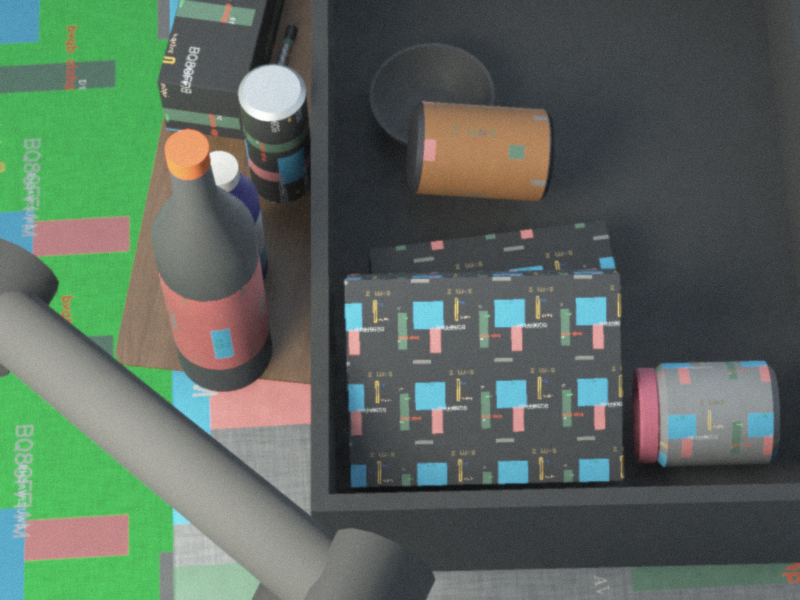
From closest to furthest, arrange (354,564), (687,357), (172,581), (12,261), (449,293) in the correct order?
1. (354,564)
2. (12,261)
3. (449,293)
4. (687,357)
5. (172,581)

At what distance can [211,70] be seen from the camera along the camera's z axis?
1.863 meters

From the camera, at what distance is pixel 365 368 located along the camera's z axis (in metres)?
1.699

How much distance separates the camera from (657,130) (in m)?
1.910

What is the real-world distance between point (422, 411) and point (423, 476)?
4.9 centimetres

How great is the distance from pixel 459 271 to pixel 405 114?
18.0cm

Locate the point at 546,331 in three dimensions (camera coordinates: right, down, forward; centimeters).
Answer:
(10.9, 2.4, 169.6)

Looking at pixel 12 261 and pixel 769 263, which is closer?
pixel 12 261

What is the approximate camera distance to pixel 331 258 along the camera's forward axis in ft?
5.856

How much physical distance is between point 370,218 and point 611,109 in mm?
229

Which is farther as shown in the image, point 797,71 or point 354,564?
point 797,71

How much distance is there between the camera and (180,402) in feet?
5.915

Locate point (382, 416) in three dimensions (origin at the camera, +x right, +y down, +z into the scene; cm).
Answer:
(-1.3, 8.7, 170.2)

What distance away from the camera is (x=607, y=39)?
6.415 feet

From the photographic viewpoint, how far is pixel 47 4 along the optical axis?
2.863 metres

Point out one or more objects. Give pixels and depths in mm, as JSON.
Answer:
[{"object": "bowl", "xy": [426, 83], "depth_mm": 1930}, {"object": "box", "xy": [484, 377], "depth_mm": 1699}]

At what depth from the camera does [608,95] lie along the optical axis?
1.928 metres

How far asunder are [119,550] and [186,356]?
0.784 metres
